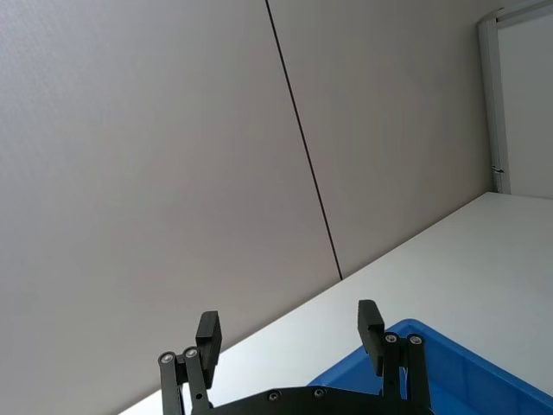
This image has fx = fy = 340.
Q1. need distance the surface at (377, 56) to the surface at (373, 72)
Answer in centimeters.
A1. 2.6 centimetres

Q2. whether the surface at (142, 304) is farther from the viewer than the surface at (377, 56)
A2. no

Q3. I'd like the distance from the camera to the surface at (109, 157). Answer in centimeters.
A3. 41.9 centimetres

